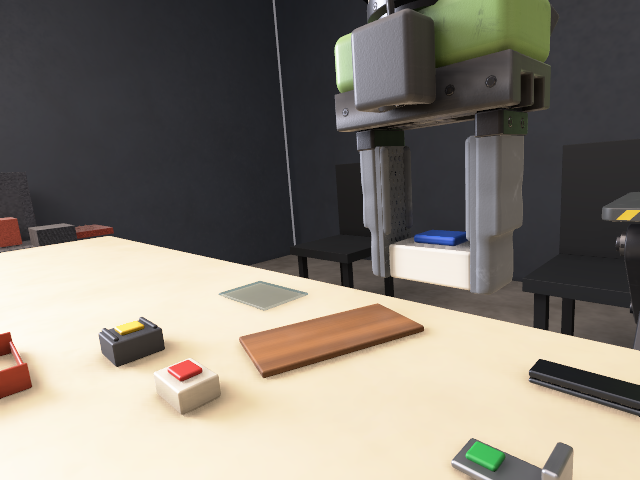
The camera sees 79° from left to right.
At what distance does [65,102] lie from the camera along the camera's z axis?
2852 millimetres

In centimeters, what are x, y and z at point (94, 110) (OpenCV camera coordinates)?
(-172.2, -98.9, 298.5)

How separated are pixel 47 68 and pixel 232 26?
1681 mm

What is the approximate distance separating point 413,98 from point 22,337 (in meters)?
0.556

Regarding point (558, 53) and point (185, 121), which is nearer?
point (558, 53)

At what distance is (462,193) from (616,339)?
1.494 meters

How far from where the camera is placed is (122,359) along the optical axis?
1.284ft

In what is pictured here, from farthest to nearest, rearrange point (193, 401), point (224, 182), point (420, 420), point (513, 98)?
1. point (224, 182)
2. point (193, 401)
3. point (420, 420)
4. point (513, 98)

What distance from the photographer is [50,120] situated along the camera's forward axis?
9.176 feet

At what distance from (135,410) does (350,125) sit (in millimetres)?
277

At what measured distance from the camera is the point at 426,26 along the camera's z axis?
164 mm

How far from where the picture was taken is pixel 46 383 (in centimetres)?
36.8

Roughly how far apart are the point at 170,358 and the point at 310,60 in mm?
4107

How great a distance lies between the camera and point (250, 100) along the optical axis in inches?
155.06

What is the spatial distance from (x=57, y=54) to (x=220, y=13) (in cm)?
149.5

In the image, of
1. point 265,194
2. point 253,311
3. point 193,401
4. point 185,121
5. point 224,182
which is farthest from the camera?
point 265,194

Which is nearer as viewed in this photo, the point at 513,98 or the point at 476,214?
the point at 513,98

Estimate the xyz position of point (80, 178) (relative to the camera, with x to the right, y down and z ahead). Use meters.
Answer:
(-1.810, -0.465, 2.954)

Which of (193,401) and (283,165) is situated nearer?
(193,401)

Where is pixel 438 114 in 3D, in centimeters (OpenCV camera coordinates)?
(5.4, -5.7, 17.7)

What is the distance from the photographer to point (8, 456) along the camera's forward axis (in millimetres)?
270

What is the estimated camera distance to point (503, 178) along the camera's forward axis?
0.173 m

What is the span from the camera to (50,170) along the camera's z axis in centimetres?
281.9
